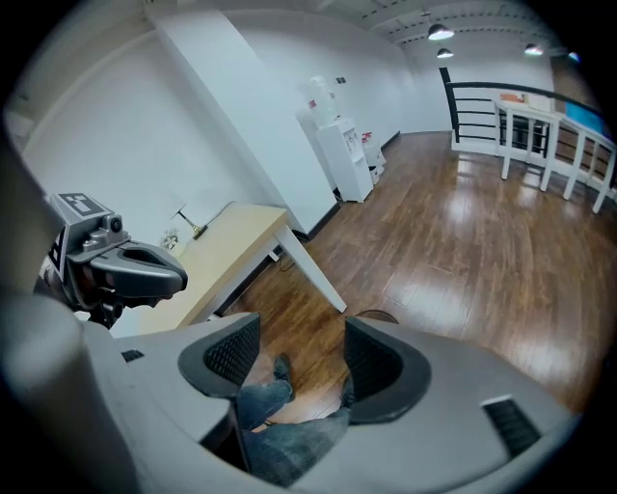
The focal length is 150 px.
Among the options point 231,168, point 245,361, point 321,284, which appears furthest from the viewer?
point 231,168

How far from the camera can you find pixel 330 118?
103.6 centimetres

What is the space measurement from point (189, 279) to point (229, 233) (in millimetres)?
225

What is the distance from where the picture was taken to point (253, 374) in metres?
0.80

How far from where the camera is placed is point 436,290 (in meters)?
0.65

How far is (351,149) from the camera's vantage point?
3.830 feet

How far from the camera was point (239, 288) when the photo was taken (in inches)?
56.14

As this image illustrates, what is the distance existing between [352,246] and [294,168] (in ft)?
2.67

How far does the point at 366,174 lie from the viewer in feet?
4.62

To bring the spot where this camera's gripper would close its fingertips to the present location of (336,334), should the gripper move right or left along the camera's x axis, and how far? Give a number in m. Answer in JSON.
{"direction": "right", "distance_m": 0.197}

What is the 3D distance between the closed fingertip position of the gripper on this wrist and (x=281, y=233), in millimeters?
336

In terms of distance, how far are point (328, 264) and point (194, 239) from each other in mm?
1031

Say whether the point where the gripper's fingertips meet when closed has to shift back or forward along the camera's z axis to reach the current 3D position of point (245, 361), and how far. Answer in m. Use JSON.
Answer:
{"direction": "back", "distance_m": 0.038}

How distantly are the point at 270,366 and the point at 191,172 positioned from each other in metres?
1.52

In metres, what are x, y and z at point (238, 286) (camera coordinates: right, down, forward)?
(-0.693, 0.426, 1.411)

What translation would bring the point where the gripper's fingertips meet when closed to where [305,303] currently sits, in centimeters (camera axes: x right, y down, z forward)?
(0.6, 38.0, 93.1)

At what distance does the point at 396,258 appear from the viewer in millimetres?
911

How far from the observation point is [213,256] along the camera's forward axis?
0.44 m

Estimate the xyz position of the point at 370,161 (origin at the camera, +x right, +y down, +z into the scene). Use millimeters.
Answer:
(819, -1047, 1586)

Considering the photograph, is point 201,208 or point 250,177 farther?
point 250,177

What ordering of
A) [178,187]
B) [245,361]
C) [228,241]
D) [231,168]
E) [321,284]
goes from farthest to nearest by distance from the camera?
[231,168], [178,187], [321,284], [228,241], [245,361]

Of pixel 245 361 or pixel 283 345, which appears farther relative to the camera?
pixel 283 345

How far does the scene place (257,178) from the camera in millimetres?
1156

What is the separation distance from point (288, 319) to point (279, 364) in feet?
1.06

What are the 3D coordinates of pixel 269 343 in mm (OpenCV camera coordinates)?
(-262, 717, 935)

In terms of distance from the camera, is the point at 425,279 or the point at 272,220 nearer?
the point at 272,220

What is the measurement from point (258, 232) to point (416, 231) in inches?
44.70
